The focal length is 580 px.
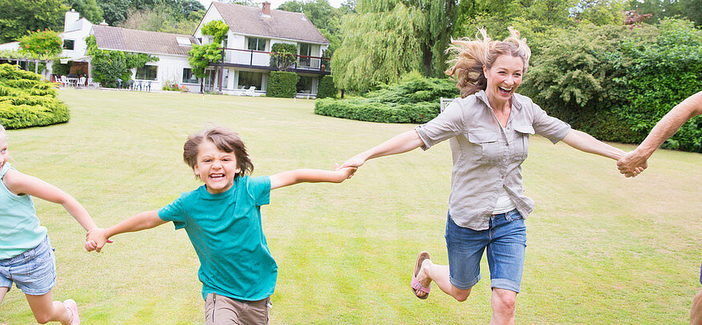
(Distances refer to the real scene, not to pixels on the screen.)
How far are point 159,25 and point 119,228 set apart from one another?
237 ft

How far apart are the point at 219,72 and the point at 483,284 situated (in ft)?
147

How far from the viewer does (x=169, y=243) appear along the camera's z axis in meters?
6.43

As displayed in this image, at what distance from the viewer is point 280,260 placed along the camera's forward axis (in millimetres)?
5976

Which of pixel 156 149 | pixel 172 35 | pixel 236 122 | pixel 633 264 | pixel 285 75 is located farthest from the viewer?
pixel 172 35

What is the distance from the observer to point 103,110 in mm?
20734

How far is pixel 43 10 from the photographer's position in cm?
5814

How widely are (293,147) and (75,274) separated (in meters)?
9.16

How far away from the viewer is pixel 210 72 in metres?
49.2

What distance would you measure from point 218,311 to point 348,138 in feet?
46.8

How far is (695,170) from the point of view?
13.8m

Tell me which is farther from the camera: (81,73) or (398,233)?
(81,73)

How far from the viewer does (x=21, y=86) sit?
685 inches

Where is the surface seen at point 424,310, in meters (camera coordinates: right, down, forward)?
(0.62, 1.25, 4.88)

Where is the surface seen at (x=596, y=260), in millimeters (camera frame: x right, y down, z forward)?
(2852, 1133, 6664)

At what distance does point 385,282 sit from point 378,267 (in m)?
0.47

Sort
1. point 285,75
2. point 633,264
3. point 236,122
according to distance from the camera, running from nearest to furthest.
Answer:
point 633,264, point 236,122, point 285,75

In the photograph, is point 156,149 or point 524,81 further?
point 524,81

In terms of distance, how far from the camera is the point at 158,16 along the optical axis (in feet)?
239

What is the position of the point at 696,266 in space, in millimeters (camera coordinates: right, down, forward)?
(3966, 1194, 6571)

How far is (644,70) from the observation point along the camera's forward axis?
743 inches

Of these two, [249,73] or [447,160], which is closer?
[447,160]

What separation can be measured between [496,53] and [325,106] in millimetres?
23457
